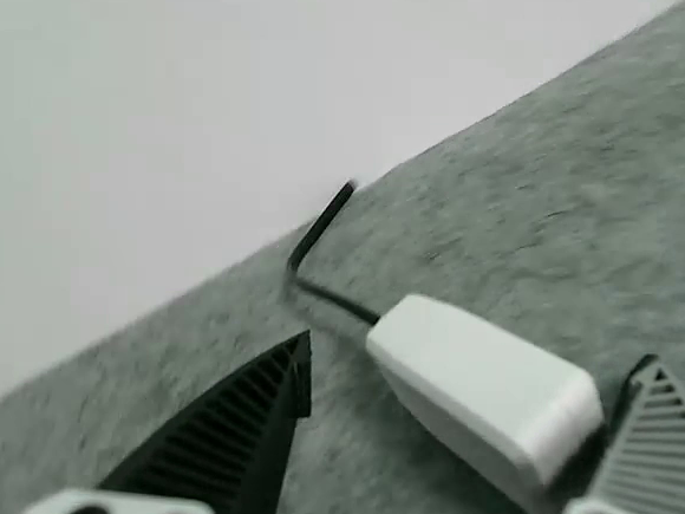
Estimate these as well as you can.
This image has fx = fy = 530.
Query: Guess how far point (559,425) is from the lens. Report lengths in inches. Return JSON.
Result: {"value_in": 3.8}
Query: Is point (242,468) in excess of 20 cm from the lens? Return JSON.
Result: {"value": false}
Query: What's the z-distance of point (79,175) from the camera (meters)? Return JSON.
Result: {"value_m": 0.219}
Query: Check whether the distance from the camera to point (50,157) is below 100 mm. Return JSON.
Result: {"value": false}
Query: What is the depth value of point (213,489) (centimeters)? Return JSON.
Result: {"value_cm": 8.4}
